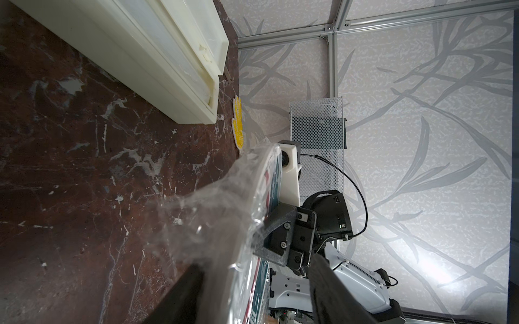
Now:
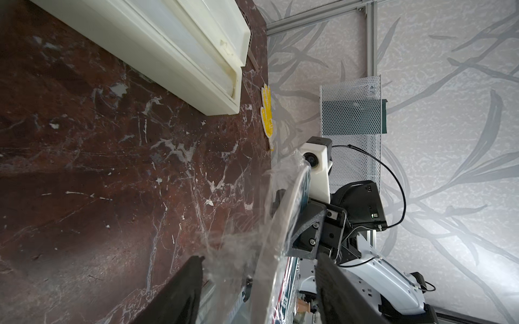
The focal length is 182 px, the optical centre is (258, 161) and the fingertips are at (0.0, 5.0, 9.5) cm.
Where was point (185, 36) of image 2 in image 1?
[163, 34]
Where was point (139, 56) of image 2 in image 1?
[104, 49]
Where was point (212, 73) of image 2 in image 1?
[190, 78]
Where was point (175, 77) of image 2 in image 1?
[147, 78]
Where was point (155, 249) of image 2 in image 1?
[110, 285]
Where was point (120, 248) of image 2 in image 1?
[60, 292]
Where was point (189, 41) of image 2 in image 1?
[167, 41]
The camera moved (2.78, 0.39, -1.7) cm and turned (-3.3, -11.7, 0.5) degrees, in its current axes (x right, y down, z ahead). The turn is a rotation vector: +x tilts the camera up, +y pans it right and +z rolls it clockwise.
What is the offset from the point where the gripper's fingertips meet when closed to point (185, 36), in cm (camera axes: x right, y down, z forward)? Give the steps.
Same point in image 1: (163, 34)
Lens distortion: small
Without the rotation = (163, 34) rotated by (3.3, 11.7, -0.5) degrees = (202, 30)
Shift in x = 202 - 185 = 17 px
Pixels from centre = 202 - 258 = -56 px
Depth = (focal length × move right - pixels from centre × move ahead) / shift = (182 × 2.78 - (-56) × (-1.7)) / 17 = (505.96 - 95.2) / 17 = 410.76 / 17 = 24.2 cm
Right of the camera ≈ -9.7 cm
Down from the camera ≈ -15.6 cm
Offset = (right, down, depth) - fingertips = (-9.7, -15.6, 24.2) - (0.0, 5.0, 9.5) = (-9.7, -20.6, 14.7) cm
If I closed now, would that point be between the fingertips? no
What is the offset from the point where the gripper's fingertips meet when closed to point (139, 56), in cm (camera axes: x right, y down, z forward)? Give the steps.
Same point in image 1: (104, 49)
Lens distortion: small
Without the rotation = (104, 49) rotated by (3.3, 11.7, -0.5) degrees = (154, 52)
Shift in x = 154 - 139 = 15 px
Pixels from centre = 154 - 258 = -104 px
Depth = (focal length × move right - pixels from centre × move ahead) / shift = (182 × 2.78 - (-104) × (-1.7)) / 15 = (505.96 - 176.8) / 15 = 329.16 / 15 = 21.9 cm
Right of the camera ≈ -14.3 cm
Down from the camera ≈ -11.8 cm
Offset = (right, down, depth) - fingertips = (-14.3, -11.8, 21.9) - (0.0, 5.0, 9.5) = (-14.3, -16.8, 12.4) cm
If I closed now, would that point be between the fingertips? no
